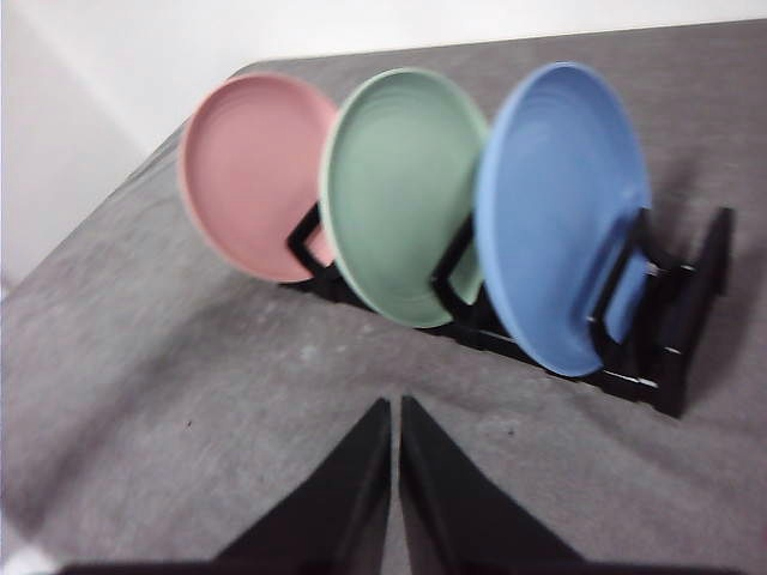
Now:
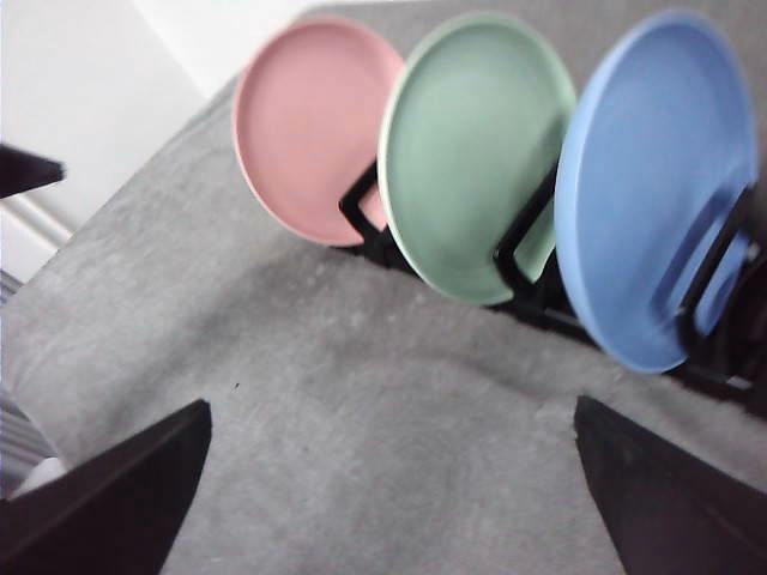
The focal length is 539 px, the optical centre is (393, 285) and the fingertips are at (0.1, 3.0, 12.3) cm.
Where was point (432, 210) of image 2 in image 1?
[373, 241]
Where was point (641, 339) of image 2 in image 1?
[563, 348]
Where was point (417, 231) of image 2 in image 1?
[362, 261]
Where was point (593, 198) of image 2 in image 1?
[511, 222]
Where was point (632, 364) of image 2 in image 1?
[556, 370]
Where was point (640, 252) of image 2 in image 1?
[556, 270]
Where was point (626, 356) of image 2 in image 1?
[550, 363]
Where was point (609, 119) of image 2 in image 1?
[518, 153]
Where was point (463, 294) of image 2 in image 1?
[406, 318]
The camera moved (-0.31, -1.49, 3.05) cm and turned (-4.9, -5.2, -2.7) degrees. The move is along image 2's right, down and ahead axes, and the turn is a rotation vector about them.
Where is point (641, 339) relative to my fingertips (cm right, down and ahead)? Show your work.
In image 1: (563, 348)
Lens distortion: small
Corrected for the turn = (563, 348) rotated by (4.9, 5.2, 2.7) degrees = (615, 312)
Disparity in y = 312 - 339 = -27 px
Pixels from centre = 312 - 285 = 27 px
Depth = (focal length * move down - pixels from centre * move ahead) / disparity = (539 * (-1.49) - 27 * 3.05) / (-27) = (-803.11 - 82.35) / (-27) = -885.46 / (-27) = 32.8 cm
Right of the camera = (x - centre x) * depth / focal length = (641 - 393) * 32.8 / 539 = 15.1 cm
Down from the camera = (y - centre y) * depth / focal length = (339 - 285) * 32.8 / 539 = 3.3 cm
From the fingertips = (right, down, depth) - fingertips = (15.1, 3.3, 32.8) - (0.1, 3.0, 12.3) = (15.0, 0.3, 20.5) cm
If I closed now, would that point be between the fingertips? no
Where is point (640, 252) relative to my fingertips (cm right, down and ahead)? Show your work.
In image 1: (556, 270)
Lens distortion: small
Corrected for the turn = (556, 270) rotated by (4.9, 5.2, 2.7) degrees = (614, 232)
Disparity in x = 614 - 640 = -26 px
Pixels from centre = 614 - 393 = 221 px
Depth = (focal length * move right - pixels from centre * move ahead) / disparity = (539 * (-0.31) - 221 * 3.05) / (-26) = (-167.09 - 674.05) / (-26) = -841.14 / (-26) = 32.4 cm
Right of the camera = (x - centre x) * depth / focal length = (640 - 393) * 32.4 / 539 = 14.8 cm
Down from the camera = (y - centre y) * depth / focal length = (252 - 285) * 32.4 / 539 = -2.0 cm
From the fingertips = (right, down, depth) - fingertips = (14.8, -2.0, 32.4) - (0.1, 3.0, 12.3) = (14.7, -5.0, 20.1) cm
If I closed now, would that point be between the fingertips? no
